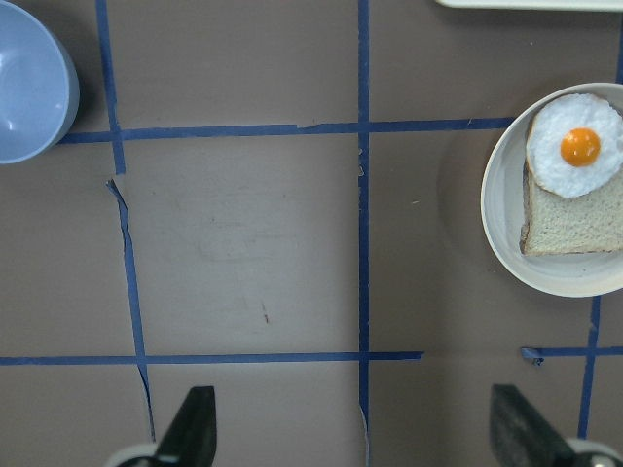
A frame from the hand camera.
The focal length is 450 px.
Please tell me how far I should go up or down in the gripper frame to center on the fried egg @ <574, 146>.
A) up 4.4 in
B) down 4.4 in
A) up 4.4 in
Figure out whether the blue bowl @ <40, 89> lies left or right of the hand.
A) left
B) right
A) left
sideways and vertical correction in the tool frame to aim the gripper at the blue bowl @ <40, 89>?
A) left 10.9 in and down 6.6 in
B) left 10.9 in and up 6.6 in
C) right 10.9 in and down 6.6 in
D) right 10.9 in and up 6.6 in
B) left 10.9 in and up 6.6 in
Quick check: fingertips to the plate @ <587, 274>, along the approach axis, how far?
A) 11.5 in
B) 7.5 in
A) 11.5 in
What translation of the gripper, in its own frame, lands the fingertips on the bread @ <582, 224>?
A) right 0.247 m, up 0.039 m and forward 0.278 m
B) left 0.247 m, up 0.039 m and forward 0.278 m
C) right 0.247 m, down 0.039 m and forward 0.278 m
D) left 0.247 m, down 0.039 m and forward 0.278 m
A) right 0.247 m, up 0.039 m and forward 0.278 m
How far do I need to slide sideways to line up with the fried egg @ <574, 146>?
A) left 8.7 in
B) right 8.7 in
B) right 8.7 in
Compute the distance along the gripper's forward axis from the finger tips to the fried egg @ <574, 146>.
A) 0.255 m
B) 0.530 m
A) 0.255 m
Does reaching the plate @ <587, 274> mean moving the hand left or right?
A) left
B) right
B) right
